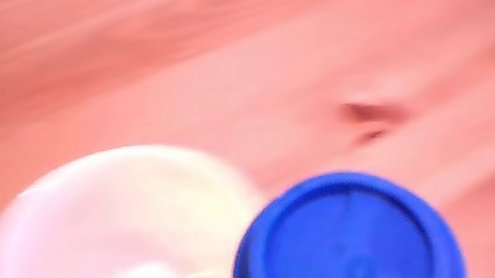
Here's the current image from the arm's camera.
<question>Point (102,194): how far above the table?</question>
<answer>~6.2 cm</answer>
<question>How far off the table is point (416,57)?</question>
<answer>~0.0 cm</answer>
